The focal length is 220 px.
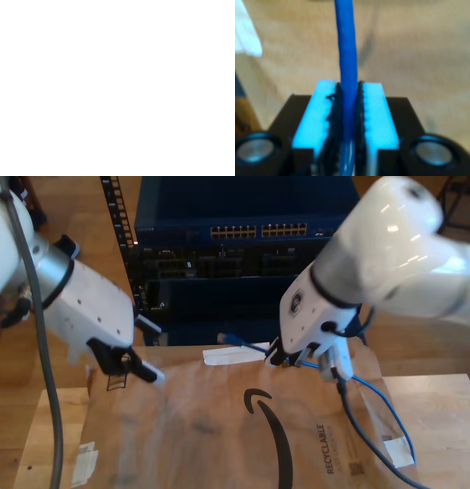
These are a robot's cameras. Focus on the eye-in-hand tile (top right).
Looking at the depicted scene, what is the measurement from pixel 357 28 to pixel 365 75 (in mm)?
86

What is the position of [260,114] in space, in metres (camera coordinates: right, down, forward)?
(-0.200, 0.059, 0.477)

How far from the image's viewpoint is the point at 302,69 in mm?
381

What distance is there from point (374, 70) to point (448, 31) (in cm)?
12.3

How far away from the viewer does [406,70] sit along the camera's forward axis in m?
0.36

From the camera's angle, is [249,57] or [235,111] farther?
[235,111]

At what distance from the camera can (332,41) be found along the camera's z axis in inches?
13.27

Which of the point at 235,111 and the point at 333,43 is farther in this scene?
the point at 235,111

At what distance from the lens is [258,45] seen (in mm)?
356

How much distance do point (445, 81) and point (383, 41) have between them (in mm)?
124

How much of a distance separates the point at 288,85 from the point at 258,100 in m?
0.08

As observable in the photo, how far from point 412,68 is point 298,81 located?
0.20 meters

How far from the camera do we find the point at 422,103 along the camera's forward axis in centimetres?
40.4

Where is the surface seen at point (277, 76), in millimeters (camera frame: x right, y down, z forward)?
(-138, -19, 397)

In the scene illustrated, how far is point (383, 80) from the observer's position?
0.38 meters

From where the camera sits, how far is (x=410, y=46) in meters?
0.33

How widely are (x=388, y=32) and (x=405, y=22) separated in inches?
1.09

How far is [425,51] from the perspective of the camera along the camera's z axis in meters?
0.33

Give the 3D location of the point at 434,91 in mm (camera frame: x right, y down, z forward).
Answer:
(135, 8, 383)

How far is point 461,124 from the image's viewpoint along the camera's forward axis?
0.43 metres

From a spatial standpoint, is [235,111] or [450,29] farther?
[235,111]
